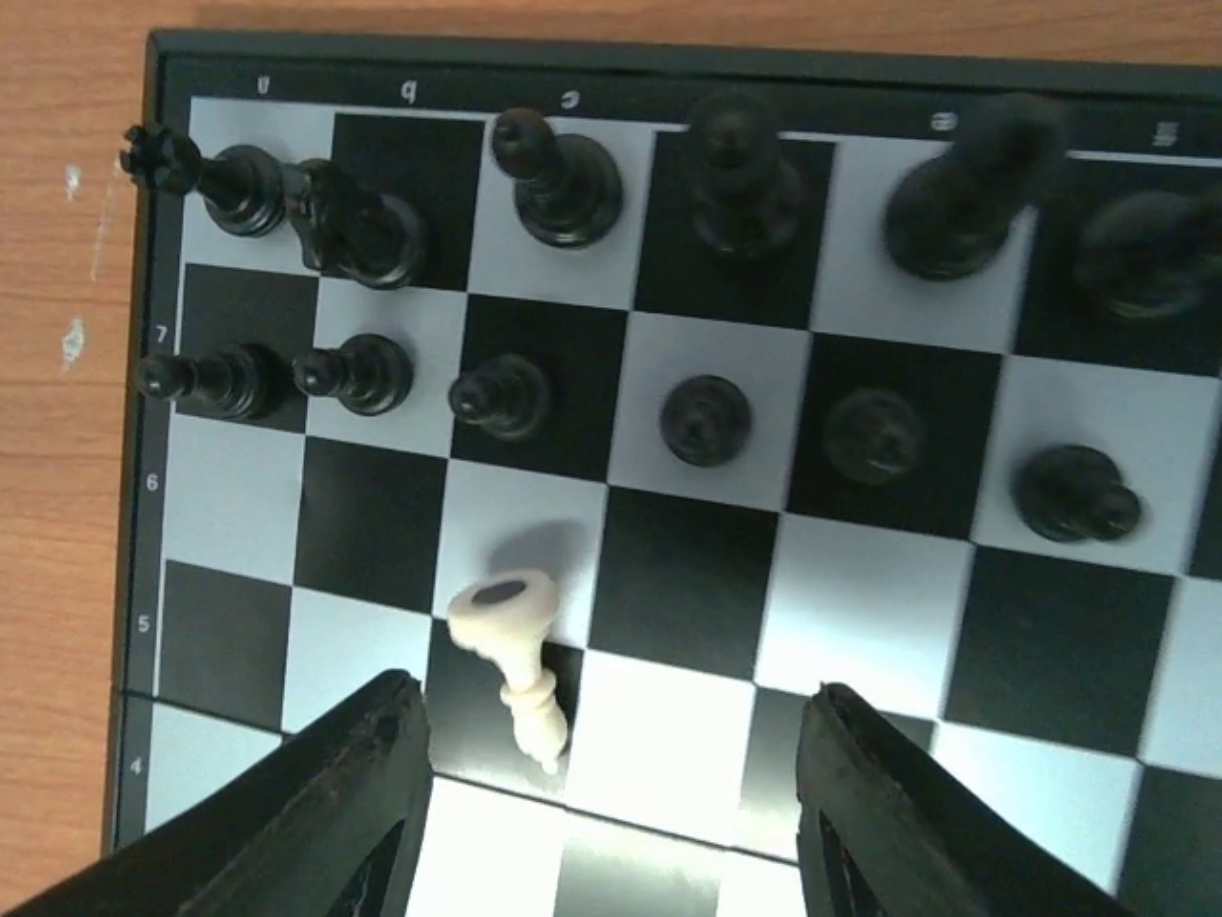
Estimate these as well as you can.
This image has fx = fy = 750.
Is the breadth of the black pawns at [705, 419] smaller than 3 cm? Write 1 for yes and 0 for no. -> 1
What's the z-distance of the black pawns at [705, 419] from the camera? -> around 13 cm
